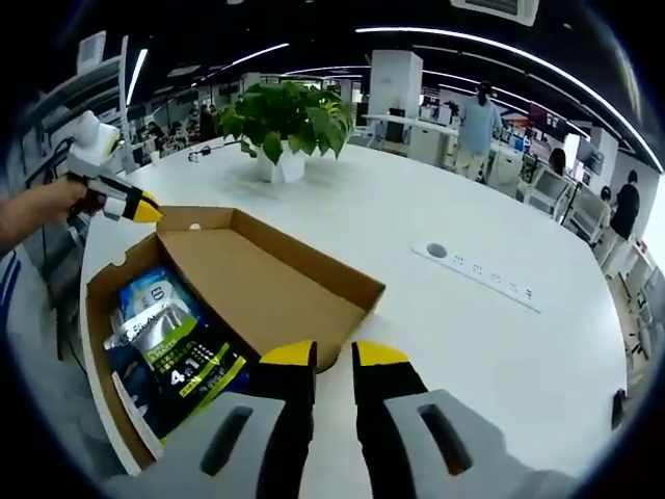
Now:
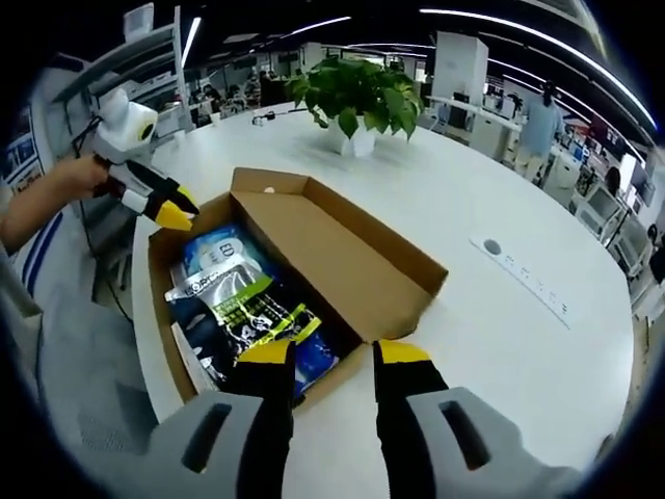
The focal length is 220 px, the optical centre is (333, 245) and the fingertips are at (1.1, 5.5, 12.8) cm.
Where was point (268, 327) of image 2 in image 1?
[195, 371]
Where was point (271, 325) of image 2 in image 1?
[198, 369]
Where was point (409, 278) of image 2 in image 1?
[344, 298]
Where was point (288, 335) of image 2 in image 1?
[214, 377]
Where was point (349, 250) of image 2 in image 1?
[275, 280]
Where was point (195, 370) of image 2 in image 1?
[137, 418]
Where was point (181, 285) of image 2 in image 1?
[117, 333]
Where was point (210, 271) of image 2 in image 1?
[141, 317]
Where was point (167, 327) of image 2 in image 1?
[108, 377]
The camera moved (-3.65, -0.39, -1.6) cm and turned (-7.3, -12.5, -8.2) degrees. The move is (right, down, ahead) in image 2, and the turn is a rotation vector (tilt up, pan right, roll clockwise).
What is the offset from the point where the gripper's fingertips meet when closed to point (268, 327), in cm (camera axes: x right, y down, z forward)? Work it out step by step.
Same point in image 1: (195, 371)
Lens distortion: too large to triangulate
Estimated depth: about 18.9 cm
Right of the camera: about -6.1 cm
Down from the camera: about 7.7 cm
From the fingertips = (right, down, depth) - fingertips = (-6.1, 7.7, 18.9) - (1.1, 5.5, 12.8) = (-7.2, 2.2, 6.1) cm
Would the fingertips close on that exact spot? no
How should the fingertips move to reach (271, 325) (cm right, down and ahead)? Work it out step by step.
Same point in image 1: (198, 369)
Lens distortion: too large to triangulate
Estimated depth: about 19.1 cm
Right of the camera: about -5.8 cm
Down from the camera: about 7.5 cm
From the fingertips = (right, down, depth) - fingertips = (-5.8, 7.5, 19.1) - (1.1, 5.5, 12.8) = (-6.9, 2.0, 6.3) cm
Would the fingertips close on that exact spot? no
